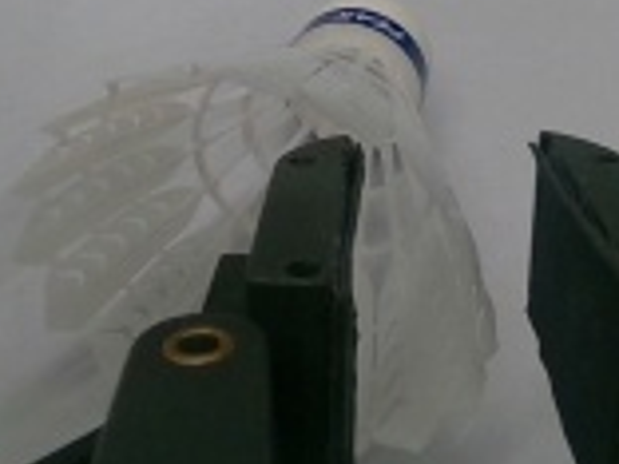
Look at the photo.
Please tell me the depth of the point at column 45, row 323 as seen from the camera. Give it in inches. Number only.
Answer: 5.3
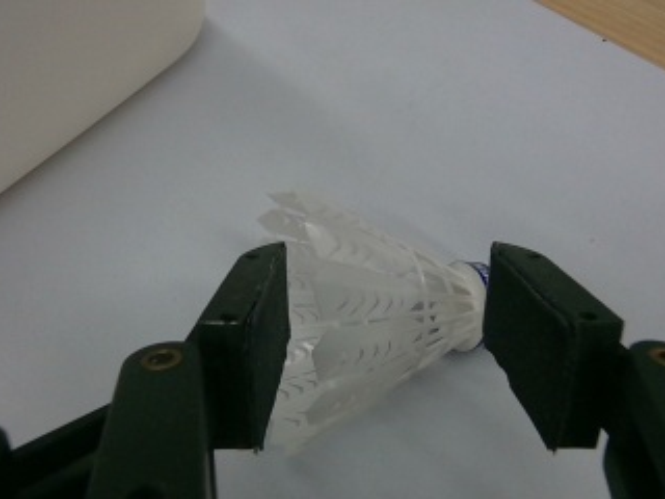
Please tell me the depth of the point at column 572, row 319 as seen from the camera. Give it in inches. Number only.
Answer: 2.7
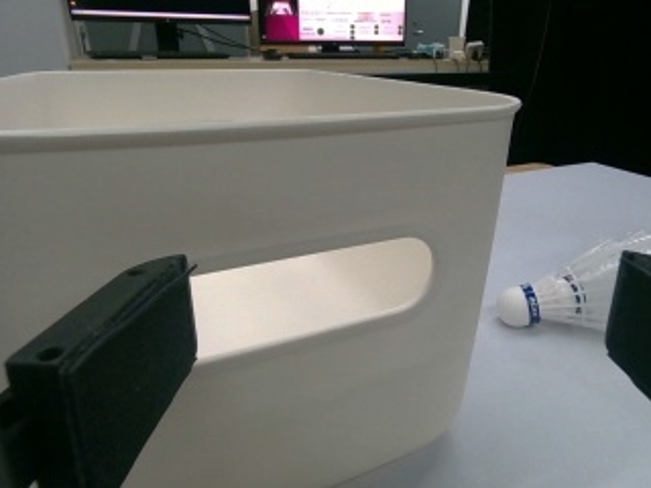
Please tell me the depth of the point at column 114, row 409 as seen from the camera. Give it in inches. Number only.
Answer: 2.5
